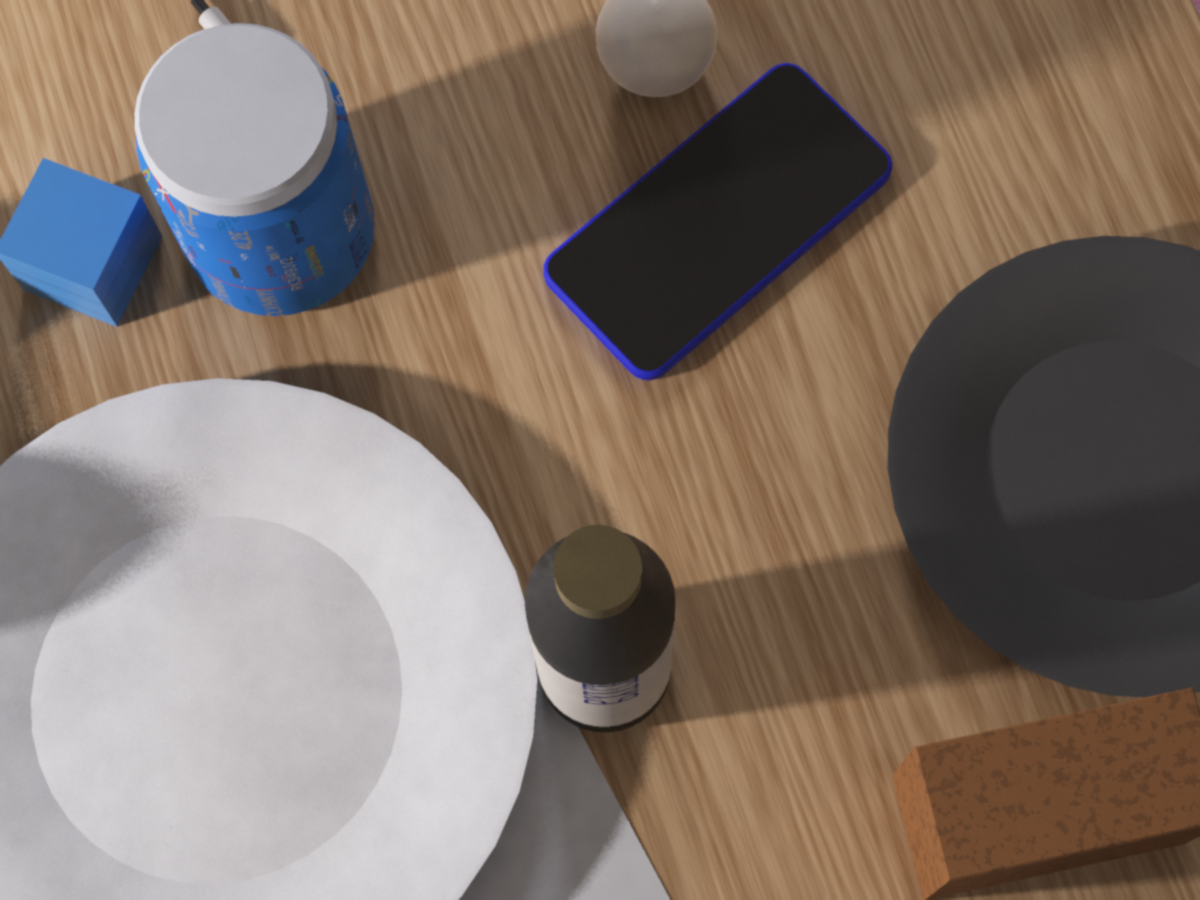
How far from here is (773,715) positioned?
920 millimetres

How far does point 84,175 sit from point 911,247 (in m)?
0.355

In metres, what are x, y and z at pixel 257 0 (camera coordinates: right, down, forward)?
(-0.155, -0.204, 1.018)

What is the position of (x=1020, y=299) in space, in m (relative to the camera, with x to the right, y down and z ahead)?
(0.179, -0.064, 0.957)

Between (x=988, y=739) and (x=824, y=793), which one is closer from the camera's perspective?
(x=988, y=739)

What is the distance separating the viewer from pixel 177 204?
0.877 meters

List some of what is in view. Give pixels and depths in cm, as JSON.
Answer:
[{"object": "ball", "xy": [656, 44], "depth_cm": 95.5}, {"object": "cube", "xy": [79, 242], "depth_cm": 93.6}]

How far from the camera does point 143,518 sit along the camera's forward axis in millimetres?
942

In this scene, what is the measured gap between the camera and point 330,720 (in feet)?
3.013

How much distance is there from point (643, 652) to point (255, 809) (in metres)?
0.202

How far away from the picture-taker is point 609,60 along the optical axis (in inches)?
38.17

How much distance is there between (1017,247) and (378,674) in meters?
0.332

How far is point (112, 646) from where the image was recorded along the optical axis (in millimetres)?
929

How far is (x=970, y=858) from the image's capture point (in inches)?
32.59

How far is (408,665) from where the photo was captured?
3.029 feet

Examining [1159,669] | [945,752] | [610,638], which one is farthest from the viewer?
[1159,669]

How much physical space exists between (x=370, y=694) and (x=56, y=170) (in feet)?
0.845

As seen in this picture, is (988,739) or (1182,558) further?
(1182,558)
